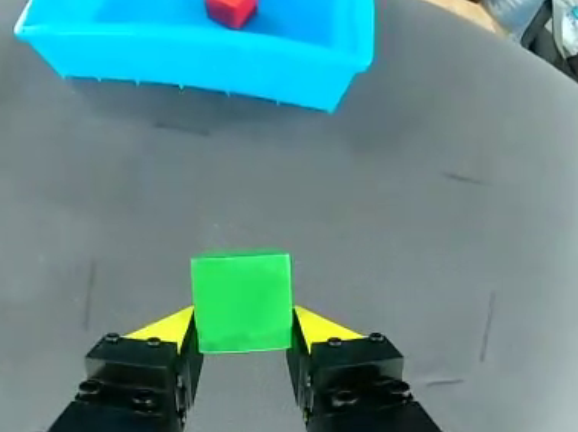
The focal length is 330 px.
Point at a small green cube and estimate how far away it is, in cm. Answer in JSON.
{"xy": [240, 298], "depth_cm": 10.3}
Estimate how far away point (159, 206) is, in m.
0.20
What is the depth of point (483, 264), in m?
0.20
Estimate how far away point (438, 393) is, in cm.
17.9
